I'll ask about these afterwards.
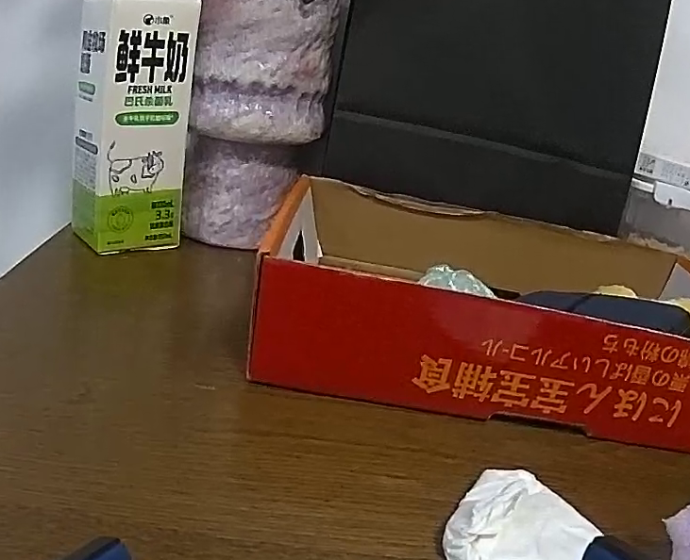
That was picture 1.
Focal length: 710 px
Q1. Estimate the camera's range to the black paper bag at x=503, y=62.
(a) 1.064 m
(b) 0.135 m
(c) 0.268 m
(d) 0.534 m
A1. (d) 0.534 m

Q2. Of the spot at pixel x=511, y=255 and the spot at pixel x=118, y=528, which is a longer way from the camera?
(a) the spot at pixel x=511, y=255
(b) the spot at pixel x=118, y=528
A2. (a) the spot at pixel x=511, y=255

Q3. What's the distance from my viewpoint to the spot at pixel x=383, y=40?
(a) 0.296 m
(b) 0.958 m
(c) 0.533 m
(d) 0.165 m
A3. (c) 0.533 m

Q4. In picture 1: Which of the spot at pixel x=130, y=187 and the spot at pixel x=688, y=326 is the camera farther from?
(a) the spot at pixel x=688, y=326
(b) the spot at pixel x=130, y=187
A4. (b) the spot at pixel x=130, y=187

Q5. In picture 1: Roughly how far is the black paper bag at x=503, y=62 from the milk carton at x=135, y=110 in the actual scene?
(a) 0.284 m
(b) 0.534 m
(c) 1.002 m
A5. (a) 0.284 m

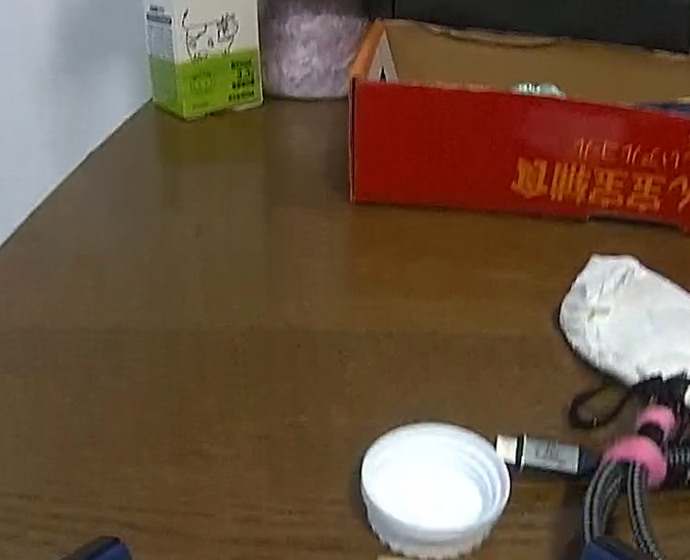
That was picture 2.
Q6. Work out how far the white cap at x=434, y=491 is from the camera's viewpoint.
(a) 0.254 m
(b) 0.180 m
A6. (b) 0.180 m

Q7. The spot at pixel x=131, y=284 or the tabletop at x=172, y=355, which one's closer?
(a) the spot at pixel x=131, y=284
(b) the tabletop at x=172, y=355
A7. (b) the tabletop at x=172, y=355

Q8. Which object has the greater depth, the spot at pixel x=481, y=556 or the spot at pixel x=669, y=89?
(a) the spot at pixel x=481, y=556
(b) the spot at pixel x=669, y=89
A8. (b) the spot at pixel x=669, y=89

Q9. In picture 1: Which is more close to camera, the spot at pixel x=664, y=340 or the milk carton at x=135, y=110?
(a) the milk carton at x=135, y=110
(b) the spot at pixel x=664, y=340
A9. (b) the spot at pixel x=664, y=340

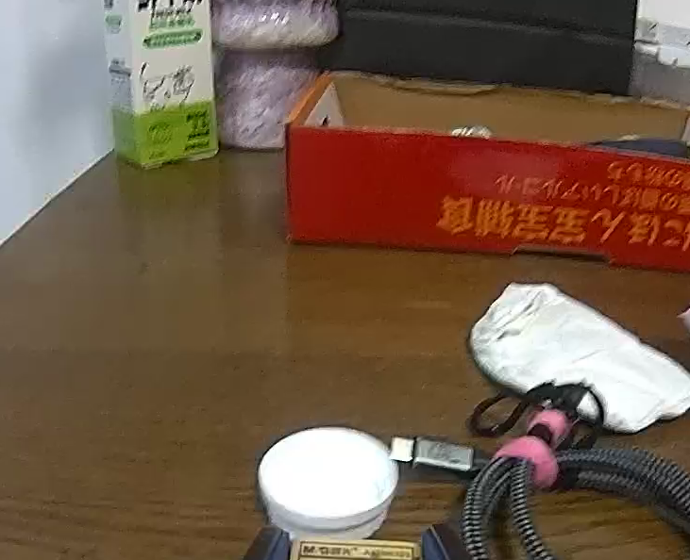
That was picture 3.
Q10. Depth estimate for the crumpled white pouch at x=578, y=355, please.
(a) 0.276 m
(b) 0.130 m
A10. (a) 0.276 m

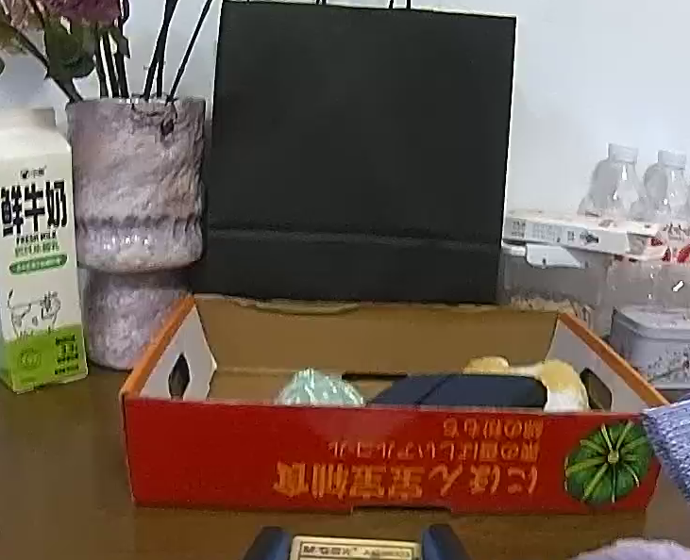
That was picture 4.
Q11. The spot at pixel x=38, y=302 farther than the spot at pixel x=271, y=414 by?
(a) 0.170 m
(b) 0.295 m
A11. (a) 0.170 m

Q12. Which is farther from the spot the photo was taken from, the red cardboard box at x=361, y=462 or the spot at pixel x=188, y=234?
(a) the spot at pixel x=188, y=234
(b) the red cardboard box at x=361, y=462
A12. (a) the spot at pixel x=188, y=234

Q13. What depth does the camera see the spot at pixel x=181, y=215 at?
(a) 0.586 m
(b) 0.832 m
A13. (a) 0.586 m

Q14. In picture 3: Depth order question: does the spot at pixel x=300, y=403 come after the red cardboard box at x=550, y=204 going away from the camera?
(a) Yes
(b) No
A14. (b) No

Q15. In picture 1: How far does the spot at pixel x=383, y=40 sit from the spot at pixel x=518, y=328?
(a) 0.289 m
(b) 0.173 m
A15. (a) 0.289 m

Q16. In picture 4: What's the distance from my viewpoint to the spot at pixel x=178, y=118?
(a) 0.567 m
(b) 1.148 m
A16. (a) 0.567 m

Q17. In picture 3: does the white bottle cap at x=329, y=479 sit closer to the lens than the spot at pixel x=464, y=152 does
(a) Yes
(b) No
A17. (a) Yes

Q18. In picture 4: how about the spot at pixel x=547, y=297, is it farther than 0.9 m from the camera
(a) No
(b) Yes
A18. (a) No

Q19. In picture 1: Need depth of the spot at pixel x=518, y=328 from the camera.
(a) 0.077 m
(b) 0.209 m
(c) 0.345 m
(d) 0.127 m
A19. (c) 0.345 m

